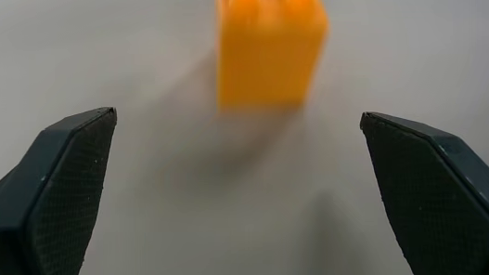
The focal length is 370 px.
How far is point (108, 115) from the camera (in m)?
0.095
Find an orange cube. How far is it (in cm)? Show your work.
Position in the image: (273, 19)
Edges: (219, 32), (327, 29)
Size in pixels = √((327 - 219)² + (32 - 29)²) = 108 px
Physical size ≈ 3.4 cm
Depth = focal length · physical size / size in pixels = 370 · 3.4 / 108 = 11.6 cm
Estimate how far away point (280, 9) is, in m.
0.116
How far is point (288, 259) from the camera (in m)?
0.100
